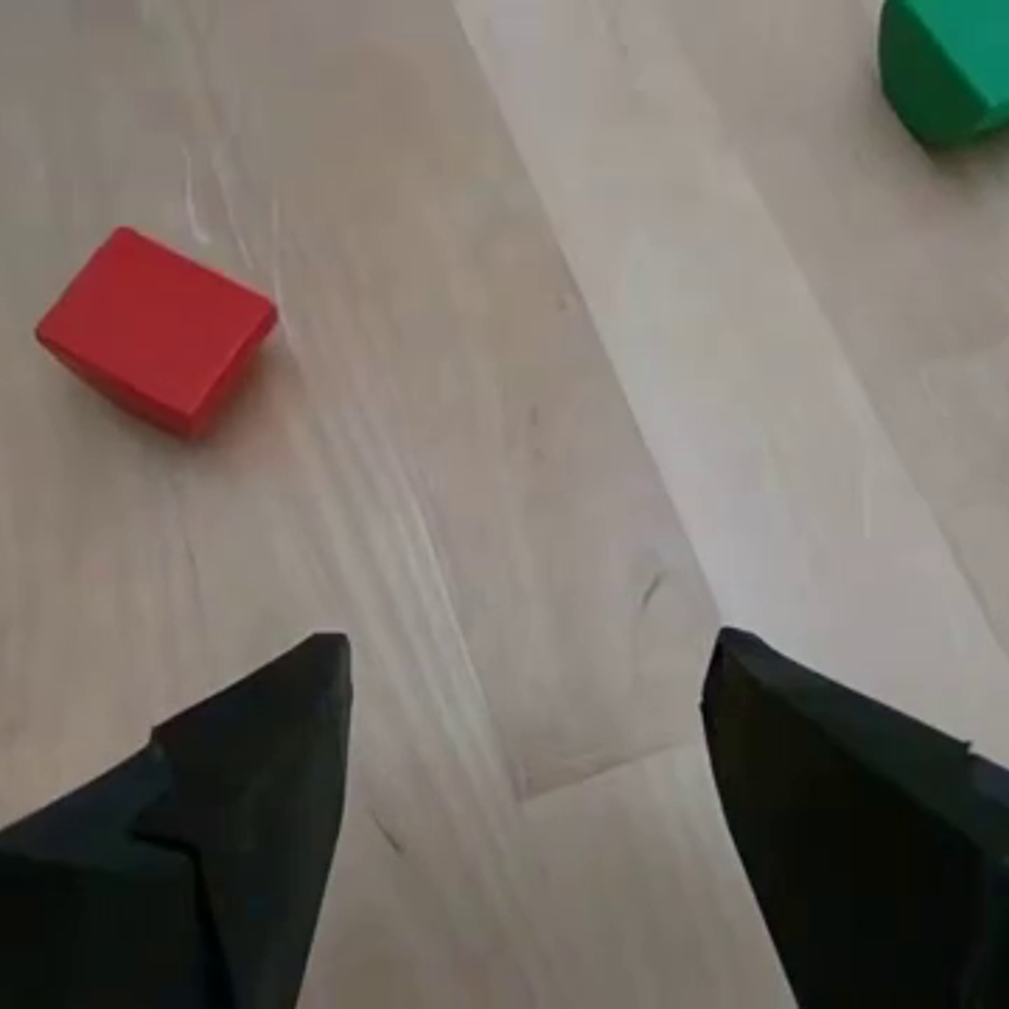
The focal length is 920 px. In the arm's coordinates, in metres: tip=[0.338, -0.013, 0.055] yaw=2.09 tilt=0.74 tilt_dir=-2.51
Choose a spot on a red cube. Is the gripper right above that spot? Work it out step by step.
Red cube: pixel (152, 326)
Spot straight below the gripper: (547, 737)
Gap right in the image ≈ -0.073 m
Gap up in the image ≈ 0.075 m
Image right, in the arm's axes = (cos(yaw), sin(yaw)) = (cos(2.09), sin(2.09)) = (-0.496, 0.868)
Image up, in the arm's axes = (-sin(yaw), cos(yaw)) = (-0.868, -0.496)
Move = gap right × image right + gap up × image up = -0.073 × (-0.496, 0.868) + 0.075 × (-0.868, -0.496) = (-0.029, -0.101) m
New position = tip + move = (0.338, -0.013) + (-0.029, -0.101) = (0.309, -0.114) m
Distance to move = √((-0.029)² + (-0.101)²) = 0.105 m
Lined up (within 0.02 m)? 0.105 ≥ 0.02, so no
